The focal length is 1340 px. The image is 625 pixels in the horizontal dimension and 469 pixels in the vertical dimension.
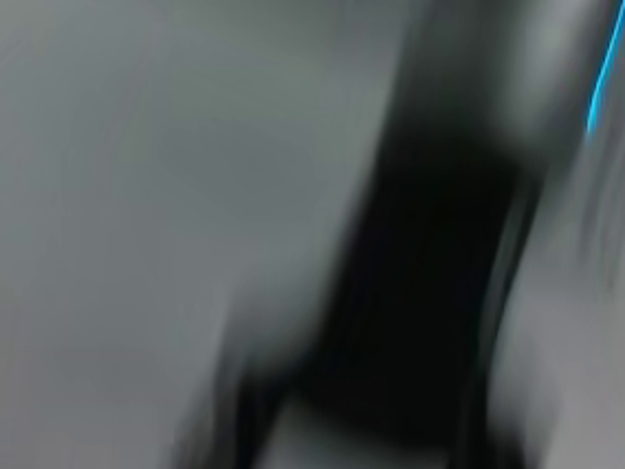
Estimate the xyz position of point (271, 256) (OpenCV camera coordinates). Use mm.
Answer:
(-22, 12, 730)

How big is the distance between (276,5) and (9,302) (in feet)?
0.83

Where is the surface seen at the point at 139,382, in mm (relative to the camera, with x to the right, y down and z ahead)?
(-80, 68, 621)

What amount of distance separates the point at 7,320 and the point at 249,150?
0.751 feet

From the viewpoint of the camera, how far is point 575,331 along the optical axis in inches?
30.06

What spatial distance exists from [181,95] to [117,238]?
0.15 metres

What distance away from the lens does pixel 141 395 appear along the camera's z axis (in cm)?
61.5

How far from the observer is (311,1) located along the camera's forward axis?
0.78 m

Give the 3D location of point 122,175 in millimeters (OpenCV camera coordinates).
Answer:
(-106, -33, 747)

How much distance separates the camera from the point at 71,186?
0.72 metres

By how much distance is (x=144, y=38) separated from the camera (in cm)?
79.6

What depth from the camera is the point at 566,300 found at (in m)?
0.79

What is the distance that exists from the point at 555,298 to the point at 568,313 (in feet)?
0.04

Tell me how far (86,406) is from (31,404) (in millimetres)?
25

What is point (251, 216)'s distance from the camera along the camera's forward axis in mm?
754

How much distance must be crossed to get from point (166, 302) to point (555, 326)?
224mm

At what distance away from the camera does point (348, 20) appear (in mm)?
784

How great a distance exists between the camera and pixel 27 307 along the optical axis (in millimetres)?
637
